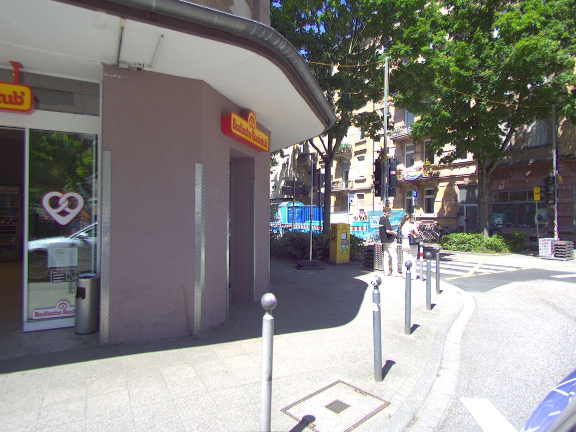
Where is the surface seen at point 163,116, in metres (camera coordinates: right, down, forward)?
(-1.41, -1.08, 3.99)

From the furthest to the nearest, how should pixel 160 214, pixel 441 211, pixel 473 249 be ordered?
1. pixel 441 211
2. pixel 473 249
3. pixel 160 214

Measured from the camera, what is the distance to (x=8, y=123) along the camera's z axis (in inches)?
154

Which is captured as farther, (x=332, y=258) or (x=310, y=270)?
(x=332, y=258)

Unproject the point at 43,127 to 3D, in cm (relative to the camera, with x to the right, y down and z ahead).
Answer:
(-285, -100, 407)

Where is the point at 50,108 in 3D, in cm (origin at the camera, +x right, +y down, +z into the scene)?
(-270, -118, 397)

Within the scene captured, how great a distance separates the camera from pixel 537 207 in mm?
20885

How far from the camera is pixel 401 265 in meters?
9.14

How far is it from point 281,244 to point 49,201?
8.28 meters

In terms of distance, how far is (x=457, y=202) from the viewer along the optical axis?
25.4 meters

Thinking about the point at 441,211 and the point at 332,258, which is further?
the point at 441,211

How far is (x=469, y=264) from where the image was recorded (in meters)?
11.5

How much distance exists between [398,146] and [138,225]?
29.0 meters

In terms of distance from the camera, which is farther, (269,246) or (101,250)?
(269,246)

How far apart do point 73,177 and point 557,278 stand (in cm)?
1031

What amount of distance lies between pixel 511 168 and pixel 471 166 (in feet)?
8.41

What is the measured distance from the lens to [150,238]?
12.9ft

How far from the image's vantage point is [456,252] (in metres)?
16.1

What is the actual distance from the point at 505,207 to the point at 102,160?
24313 mm

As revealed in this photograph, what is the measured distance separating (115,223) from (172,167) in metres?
0.84

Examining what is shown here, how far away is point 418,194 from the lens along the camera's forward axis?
28590 mm

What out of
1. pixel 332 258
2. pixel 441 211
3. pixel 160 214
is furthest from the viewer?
pixel 441 211

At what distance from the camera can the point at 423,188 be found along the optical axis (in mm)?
27916
